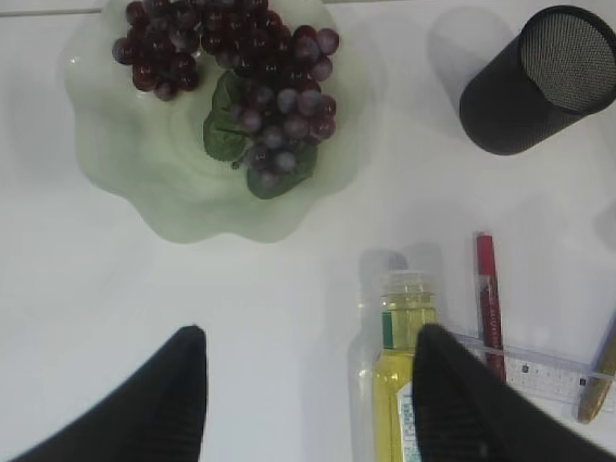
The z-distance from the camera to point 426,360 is 10.8 centimetres.
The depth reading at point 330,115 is 38.4 centimetres.
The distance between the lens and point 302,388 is 42.2 centimetres.
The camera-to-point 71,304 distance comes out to 40.6 centimetres.
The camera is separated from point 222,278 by 42.6 centimetres.
